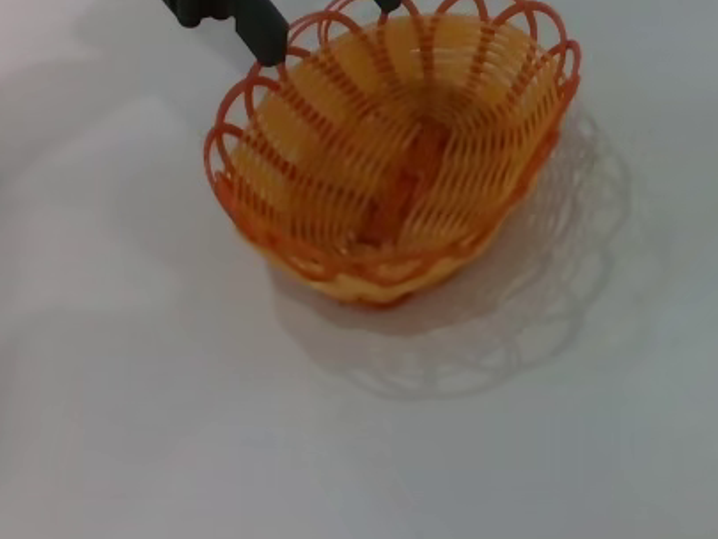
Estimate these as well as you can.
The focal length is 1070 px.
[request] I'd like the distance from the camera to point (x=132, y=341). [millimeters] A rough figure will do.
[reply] 380 millimetres
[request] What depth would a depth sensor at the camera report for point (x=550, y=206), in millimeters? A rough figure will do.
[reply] 429 millimetres
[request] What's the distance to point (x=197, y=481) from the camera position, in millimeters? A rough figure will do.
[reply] 333 millimetres
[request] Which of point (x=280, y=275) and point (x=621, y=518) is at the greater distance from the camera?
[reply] point (x=280, y=275)
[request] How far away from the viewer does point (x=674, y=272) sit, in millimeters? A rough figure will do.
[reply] 394 millimetres
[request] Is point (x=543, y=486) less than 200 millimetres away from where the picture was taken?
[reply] no
